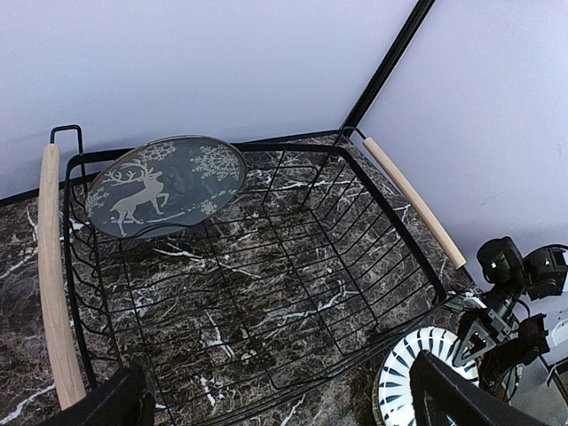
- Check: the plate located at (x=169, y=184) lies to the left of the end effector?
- Yes.
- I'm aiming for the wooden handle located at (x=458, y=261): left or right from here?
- Should be right.
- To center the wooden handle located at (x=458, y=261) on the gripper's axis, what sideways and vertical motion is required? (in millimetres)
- Move the gripper 243 millimeters to the right and 118 millimeters down.
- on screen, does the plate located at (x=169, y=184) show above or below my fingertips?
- The plate located at (x=169, y=184) appears above the fingertips in the shot.
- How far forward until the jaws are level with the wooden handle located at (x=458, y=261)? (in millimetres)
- Looks like 241 millimeters.
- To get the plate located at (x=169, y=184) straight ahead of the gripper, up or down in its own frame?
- In the gripper's own frame, pointing straight at the plate located at (x=169, y=184) requires the gripper to move down.
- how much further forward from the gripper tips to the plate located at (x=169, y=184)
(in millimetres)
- 283 millimeters or so.
